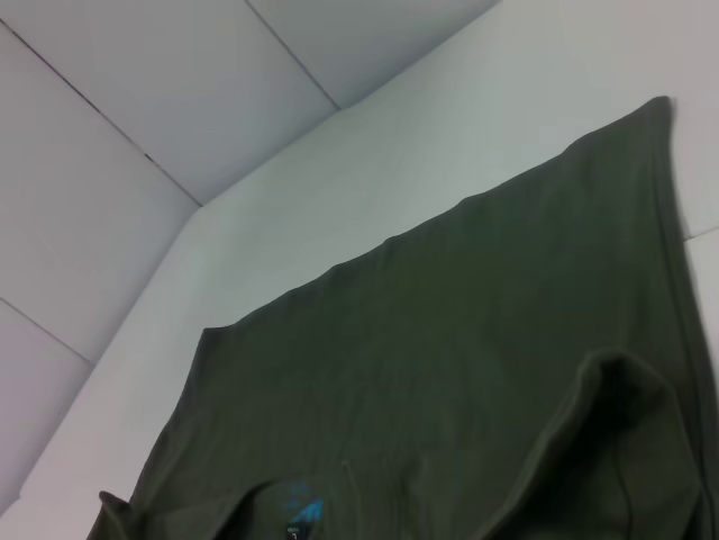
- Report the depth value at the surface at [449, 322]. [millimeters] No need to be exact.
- approx. 478 mm
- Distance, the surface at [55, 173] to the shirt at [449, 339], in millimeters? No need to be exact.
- approx. 844 mm
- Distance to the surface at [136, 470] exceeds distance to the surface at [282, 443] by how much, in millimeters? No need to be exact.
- approx. 158 mm
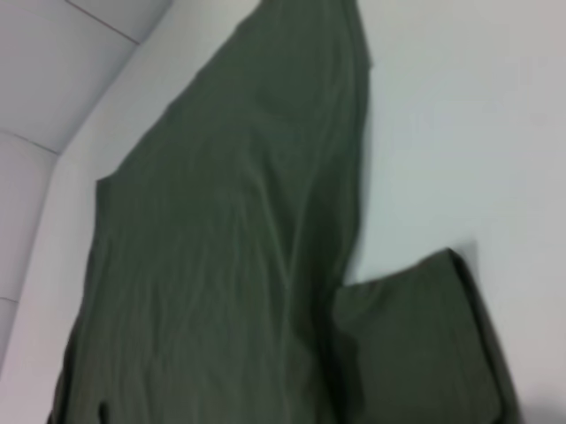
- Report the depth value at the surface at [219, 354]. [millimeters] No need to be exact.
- approx. 406 mm
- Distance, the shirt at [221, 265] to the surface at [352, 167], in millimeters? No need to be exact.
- approx. 160 mm
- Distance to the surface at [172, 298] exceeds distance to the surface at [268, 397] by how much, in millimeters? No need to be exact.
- approx. 167 mm
